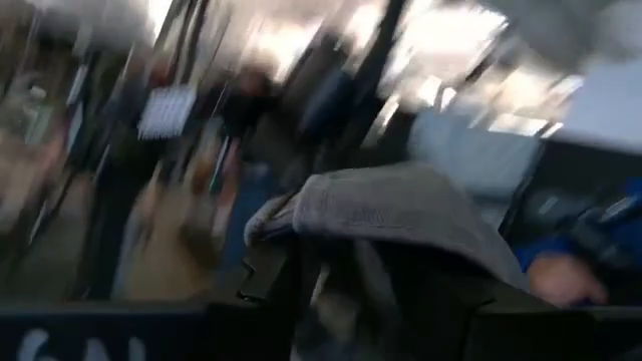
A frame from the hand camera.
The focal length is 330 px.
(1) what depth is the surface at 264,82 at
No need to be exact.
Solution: about 265 mm
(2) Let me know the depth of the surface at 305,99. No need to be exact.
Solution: about 244 mm
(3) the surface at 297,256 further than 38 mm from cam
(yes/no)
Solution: yes
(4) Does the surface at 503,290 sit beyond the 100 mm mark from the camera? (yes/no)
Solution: no
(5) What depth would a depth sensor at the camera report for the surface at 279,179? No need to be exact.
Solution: about 250 mm
